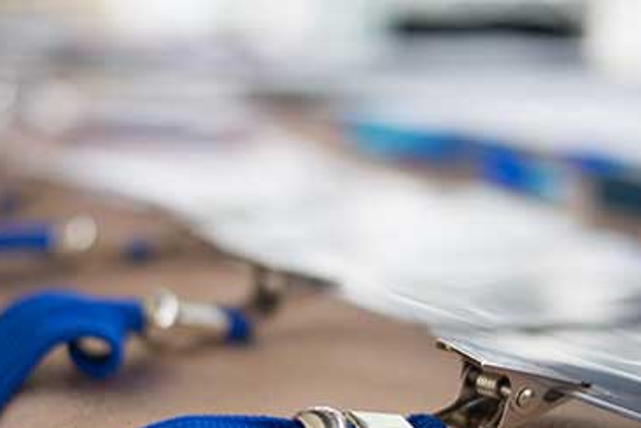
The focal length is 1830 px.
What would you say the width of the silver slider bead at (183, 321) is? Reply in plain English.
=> Around 1.2 centimetres, I'd say.
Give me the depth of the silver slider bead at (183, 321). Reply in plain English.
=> Approximately 46.6 centimetres.
